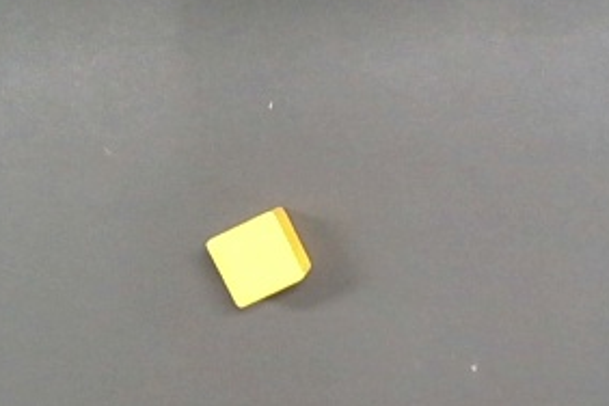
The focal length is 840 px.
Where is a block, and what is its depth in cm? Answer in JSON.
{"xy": [258, 258], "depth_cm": 55.2}
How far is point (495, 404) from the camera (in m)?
0.61
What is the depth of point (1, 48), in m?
0.58
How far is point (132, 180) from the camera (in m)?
0.59
